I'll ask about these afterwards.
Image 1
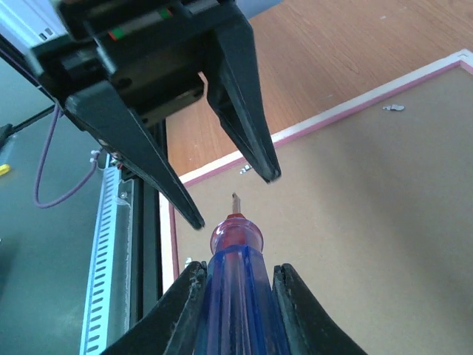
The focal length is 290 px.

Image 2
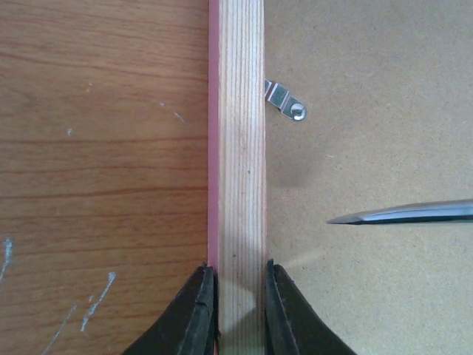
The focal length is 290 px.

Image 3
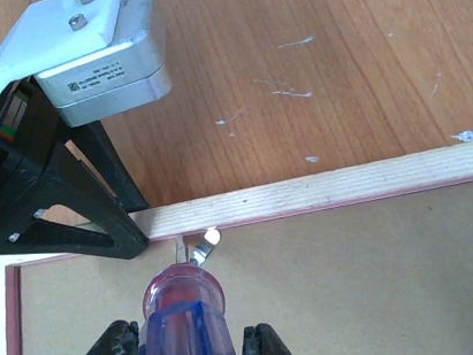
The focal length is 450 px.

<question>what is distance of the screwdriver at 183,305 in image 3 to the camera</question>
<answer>98 millimetres</answer>
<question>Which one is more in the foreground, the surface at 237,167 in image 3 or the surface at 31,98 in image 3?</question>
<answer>the surface at 31,98 in image 3</answer>
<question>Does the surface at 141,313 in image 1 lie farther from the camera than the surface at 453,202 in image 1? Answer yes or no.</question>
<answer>yes</answer>
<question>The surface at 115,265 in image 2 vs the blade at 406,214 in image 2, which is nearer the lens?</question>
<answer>the surface at 115,265 in image 2</answer>
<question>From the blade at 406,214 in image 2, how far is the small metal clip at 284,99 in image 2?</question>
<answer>76 millimetres</answer>
